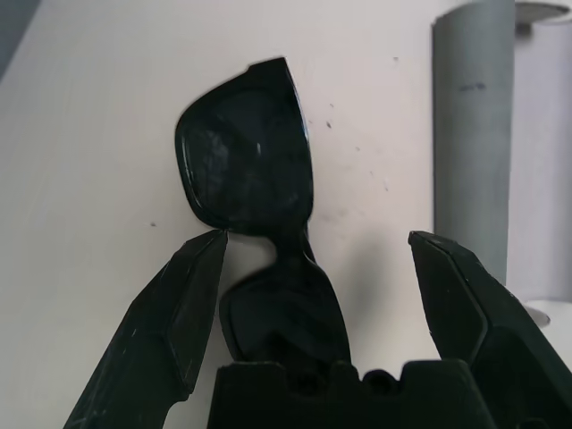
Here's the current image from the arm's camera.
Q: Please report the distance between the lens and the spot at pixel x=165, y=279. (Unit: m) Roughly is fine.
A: Looks like 0.09 meters.
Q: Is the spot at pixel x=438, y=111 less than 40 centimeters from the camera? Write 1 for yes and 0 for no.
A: 1
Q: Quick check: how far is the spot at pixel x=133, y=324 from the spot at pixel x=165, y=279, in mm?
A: About 16 millimeters.
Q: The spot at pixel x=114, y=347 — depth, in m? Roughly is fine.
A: Looks like 0.07 meters.
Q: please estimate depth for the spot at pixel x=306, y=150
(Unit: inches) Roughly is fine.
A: Maybe 5 inches.
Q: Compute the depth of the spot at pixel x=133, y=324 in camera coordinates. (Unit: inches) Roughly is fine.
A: Depth: 3 inches.
